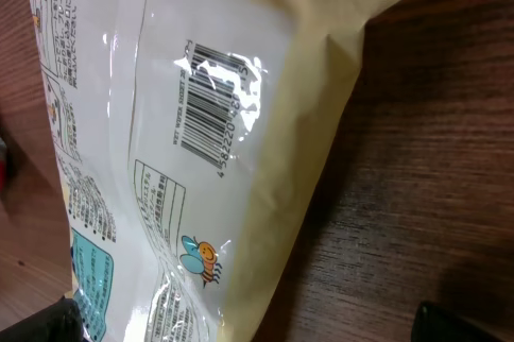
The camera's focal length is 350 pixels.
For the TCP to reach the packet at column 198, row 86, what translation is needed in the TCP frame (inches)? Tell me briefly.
Travel 0.4 inches to the left, 2.4 inches up and 0.4 inches forward.
